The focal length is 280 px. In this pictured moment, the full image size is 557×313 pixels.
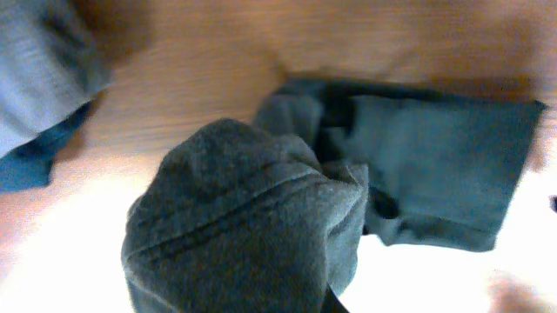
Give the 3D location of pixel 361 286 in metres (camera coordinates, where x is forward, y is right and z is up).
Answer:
(0.342, 0.099, -0.157)

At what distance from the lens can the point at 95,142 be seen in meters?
0.265

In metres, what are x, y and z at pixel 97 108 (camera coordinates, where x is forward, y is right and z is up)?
(0.256, -0.167, 0.045)

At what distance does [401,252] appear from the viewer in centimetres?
33.0

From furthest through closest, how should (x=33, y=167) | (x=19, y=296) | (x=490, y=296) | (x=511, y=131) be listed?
(x=490, y=296) > (x=19, y=296) > (x=511, y=131) > (x=33, y=167)

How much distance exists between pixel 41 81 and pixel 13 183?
104 mm

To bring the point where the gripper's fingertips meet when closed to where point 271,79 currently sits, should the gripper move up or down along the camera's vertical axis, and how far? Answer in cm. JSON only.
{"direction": "up", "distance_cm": 10.5}

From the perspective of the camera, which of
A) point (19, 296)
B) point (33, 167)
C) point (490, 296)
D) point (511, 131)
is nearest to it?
point (33, 167)

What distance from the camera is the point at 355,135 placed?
26.3 cm

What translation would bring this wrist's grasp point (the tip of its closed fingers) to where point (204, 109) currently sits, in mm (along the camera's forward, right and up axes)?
(167, -69, 78)

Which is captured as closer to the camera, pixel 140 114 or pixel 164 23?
pixel 164 23

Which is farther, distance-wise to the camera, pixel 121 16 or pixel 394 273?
pixel 394 273

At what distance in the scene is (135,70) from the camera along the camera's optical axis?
24.8 cm

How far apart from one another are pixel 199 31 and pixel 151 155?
12.4 centimetres

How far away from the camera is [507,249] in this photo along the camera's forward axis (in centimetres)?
33.8

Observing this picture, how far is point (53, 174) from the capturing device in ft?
0.895

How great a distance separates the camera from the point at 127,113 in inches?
10.20

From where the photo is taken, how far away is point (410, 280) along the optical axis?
344mm

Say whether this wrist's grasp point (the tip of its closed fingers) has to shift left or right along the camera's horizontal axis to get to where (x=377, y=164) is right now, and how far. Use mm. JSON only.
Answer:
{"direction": "right", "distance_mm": 97}

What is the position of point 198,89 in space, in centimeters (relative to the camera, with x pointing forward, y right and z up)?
(25.7, -7.4, 6.1)

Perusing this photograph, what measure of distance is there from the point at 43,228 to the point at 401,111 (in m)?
0.380

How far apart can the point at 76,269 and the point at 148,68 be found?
9.35 inches

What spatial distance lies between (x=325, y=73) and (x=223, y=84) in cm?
9.4

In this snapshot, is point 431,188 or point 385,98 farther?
point 431,188

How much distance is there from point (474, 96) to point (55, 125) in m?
0.376

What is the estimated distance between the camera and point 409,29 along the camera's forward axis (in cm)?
25.2

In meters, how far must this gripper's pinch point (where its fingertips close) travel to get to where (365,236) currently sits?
0.250
